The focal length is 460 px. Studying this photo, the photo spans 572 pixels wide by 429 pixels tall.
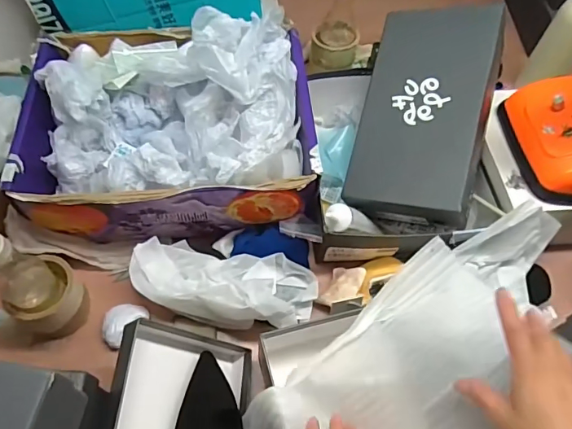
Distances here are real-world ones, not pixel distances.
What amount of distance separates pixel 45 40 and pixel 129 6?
0.476 feet

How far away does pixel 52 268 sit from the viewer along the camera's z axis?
1.852 feet

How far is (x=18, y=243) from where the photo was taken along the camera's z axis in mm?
622

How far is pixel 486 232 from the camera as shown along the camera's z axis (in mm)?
605

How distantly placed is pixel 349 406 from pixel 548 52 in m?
0.695

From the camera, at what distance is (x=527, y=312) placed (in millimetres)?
478

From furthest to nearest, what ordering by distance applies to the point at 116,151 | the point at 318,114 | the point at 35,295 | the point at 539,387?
the point at 318,114 > the point at 116,151 > the point at 35,295 > the point at 539,387

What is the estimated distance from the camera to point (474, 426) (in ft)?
1.524

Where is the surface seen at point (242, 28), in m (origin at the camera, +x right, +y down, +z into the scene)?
(-0.061, -0.258, 0.635)

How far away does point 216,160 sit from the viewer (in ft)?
1.855

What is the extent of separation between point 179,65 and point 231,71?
95 millimetres

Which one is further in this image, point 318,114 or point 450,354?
point 318,114

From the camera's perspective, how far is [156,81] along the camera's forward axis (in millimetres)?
643

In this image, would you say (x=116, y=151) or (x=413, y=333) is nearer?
(x=413, y=333)

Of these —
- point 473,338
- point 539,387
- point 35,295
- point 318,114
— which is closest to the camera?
point 539,387

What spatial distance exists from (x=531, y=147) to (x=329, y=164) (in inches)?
11.03

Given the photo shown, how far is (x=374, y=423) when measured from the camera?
20.27 inches

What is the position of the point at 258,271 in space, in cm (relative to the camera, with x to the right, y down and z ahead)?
(-3.8, 7.8, 62.4)

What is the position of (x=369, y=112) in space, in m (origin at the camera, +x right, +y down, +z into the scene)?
(0.120, -0.146, 0.667)

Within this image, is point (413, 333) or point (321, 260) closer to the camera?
point (413, 333)

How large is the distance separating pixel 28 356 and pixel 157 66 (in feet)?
1.400

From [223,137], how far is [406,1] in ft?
2.292

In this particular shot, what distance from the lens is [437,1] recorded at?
1020 mm
